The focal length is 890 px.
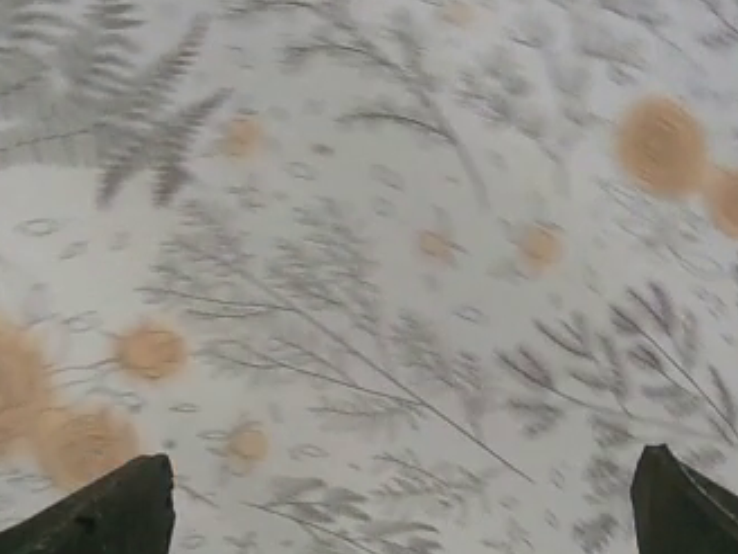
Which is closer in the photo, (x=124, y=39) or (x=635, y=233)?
(x=124, y=39)

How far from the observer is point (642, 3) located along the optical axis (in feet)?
1.174

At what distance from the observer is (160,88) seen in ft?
1.038

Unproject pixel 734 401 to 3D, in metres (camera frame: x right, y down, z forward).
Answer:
(0.144, 0.049, 0.338)

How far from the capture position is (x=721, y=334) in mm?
342

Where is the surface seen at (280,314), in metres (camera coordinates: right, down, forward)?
(-0.031, 0.013, 0.311)

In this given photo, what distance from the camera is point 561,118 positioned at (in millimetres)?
343

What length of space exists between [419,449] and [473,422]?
22 mm

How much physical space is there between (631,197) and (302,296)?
0.440 ft

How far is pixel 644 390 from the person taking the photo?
0.332m

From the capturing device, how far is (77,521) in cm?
10.9

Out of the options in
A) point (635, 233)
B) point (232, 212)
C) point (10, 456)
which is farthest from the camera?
point (635, 233)

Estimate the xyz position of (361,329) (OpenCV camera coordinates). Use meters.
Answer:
(-0.003, 0.019, 0.316)

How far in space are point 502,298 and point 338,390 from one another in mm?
70

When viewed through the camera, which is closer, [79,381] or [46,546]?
[46,546]

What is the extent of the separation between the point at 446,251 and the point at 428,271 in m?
0.010

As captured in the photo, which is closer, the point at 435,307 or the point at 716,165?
the point at 435,307

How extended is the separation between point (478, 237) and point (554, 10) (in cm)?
9.6

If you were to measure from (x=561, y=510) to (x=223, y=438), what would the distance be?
0.126 m

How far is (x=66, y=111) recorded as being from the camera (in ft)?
1.015

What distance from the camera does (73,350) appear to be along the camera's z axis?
0.297 metres

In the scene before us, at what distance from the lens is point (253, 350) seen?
308mm

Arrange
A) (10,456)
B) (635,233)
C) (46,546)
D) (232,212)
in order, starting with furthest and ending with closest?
(635,233) > (232,212) > (10,456) > (46,546)
